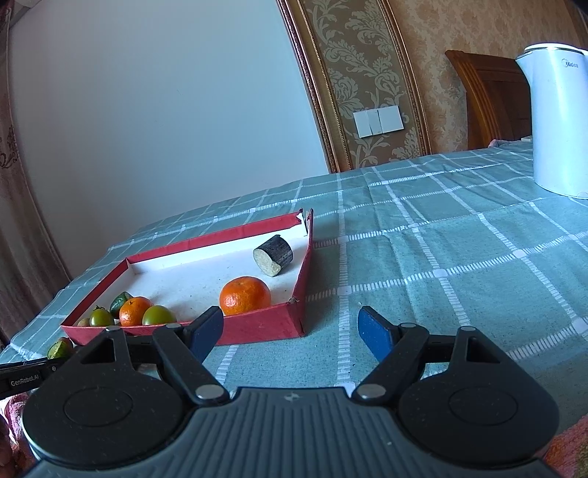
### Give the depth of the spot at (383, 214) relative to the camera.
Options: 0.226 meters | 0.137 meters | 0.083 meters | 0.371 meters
0.371 meters

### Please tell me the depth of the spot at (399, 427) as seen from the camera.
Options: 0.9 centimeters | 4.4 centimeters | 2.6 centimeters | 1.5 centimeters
4.4 centimeters

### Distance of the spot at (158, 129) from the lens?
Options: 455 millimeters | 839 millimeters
839 millimeters

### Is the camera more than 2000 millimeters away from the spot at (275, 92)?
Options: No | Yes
No

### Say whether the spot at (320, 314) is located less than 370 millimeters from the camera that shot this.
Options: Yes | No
Yes

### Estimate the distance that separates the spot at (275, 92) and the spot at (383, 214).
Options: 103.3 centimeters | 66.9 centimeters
66.9 centimeters

